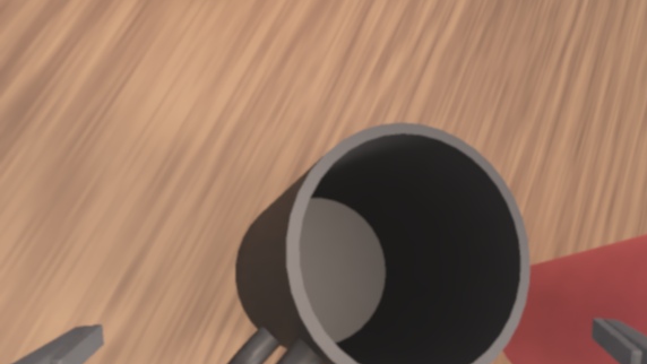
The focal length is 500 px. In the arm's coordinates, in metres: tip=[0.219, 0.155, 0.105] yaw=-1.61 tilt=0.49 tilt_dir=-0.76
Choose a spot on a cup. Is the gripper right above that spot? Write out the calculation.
Cup: at (636, 299)
Spot straight below the gripper: (270, 315)
Offset right in the image ≈ 0.101 m
Offset up in the image ≈ 0.006 m
Image right, in the arm's axes = (cos(yaw), sin(yaw)) = (cos(-1.61), sin(-1.61)) = (-0.039, -0.999)
Image up, in the arm's axes = (-sin(yaw), cos(yaw)) = (0.999, -0.039)
Move = offset right × image right + offset up × image up = 0.101 × (-0.039, -0.999) + 0.006 × (0.999, -0.039) = (0.002, -0.101) m
Target = tip + move = (0.219, 0.155) + (0.002, -0.101) = (0.221, 0.054) m
Length of the move = √(0.002² + (-0.101)²) = 0.101 m
Lined up (within 0.02 m)? 0.101 ≥ 0.02, so no
